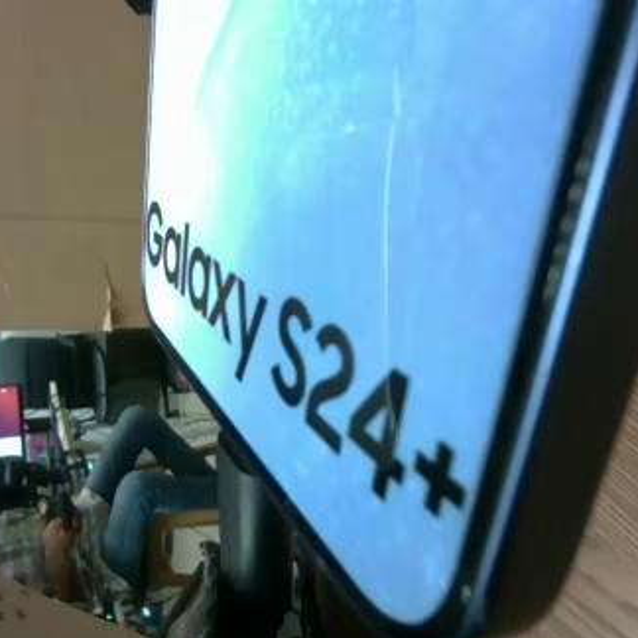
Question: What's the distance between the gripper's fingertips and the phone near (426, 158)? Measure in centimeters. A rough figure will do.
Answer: 7 cm

